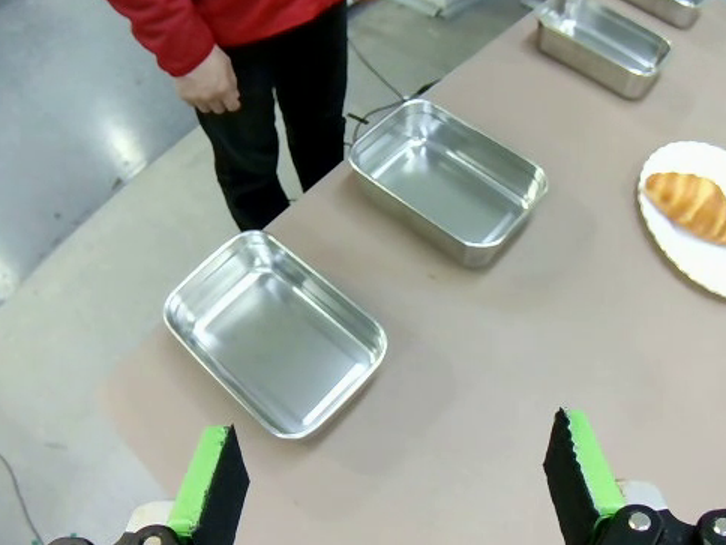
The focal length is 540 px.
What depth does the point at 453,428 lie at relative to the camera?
45.9 cm

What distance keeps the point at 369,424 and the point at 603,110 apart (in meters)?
0.497

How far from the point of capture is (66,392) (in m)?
1.432

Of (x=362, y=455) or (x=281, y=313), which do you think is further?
(x=281, y=313)

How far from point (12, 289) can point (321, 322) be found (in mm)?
1609

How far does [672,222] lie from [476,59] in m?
0.340

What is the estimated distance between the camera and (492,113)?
0.645 metres

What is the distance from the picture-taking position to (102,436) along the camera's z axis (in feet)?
4.484

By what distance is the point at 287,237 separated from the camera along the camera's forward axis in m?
0.567

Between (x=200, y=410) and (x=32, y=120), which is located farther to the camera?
(x=32, y=120)

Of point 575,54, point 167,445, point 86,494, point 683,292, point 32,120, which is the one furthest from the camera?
point 32,120

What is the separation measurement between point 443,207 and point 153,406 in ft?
1.172

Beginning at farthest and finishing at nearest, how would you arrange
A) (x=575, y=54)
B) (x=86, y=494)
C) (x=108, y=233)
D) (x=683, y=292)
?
1. (x=108, y=233)
2. (x=86, y=494)
3. (x=575, y=54)
4. (x=683, y=292)

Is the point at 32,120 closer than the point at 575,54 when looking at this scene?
No

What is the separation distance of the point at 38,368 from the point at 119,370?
1.256 m

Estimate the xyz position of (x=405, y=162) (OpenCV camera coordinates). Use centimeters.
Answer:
(4.8, -12.3, 60.4)

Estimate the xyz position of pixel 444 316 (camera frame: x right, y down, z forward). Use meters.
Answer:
(0.078, 0.041, 0.514)

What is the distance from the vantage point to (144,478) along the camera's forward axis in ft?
4.295

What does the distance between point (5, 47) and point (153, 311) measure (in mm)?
2109

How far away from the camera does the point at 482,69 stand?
687 millimetres

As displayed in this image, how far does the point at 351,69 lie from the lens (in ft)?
6.569

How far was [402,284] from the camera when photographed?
0.532 m

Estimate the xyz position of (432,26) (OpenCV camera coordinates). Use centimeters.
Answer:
(29.3, -103.1, 211.6)
